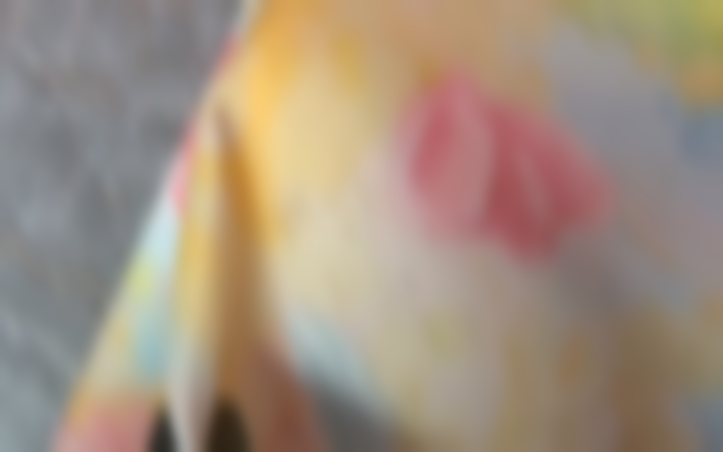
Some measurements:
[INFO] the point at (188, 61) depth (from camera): 12.8 centimetres
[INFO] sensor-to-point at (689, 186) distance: 13.0 centimetres
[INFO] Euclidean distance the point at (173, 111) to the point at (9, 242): 4.2 centimetres
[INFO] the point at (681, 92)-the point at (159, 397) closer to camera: The point at (159, 397)
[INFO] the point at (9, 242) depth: 11.6 centimetres
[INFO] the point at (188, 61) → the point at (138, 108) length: 1.5 centimetres
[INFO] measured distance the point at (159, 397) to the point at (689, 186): 9.8 centimetres
